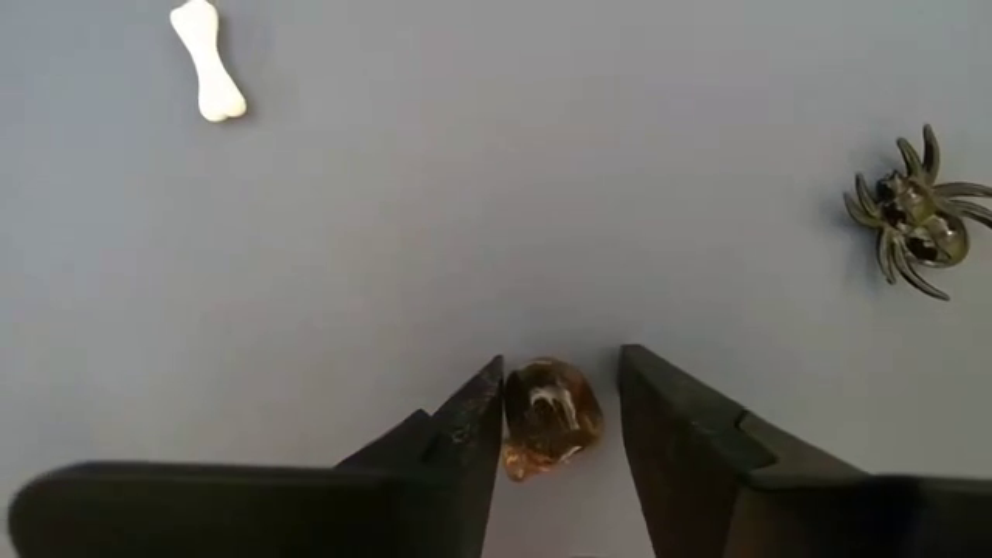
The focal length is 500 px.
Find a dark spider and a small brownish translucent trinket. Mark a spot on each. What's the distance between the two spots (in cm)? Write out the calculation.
Dark spider: at (913, 210), depth ≈ 10.3 cm
Small brownish translucent trinket: at (549, 419), depth ≈ 9.6 cm
Difference across the image ≈ 8.6 cm
Depth difference = 10.3 - 9.6 = 0.7 cm
Distance = sqrt(difference across the image^2 + depth difference^2) = sqrt(8.6^2 + 0.7^2) = 8.6 cm
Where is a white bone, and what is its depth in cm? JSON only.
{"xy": [208, 61], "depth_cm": 10.6}
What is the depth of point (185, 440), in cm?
11.5
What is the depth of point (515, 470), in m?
0.10
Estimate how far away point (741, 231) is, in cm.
10.9
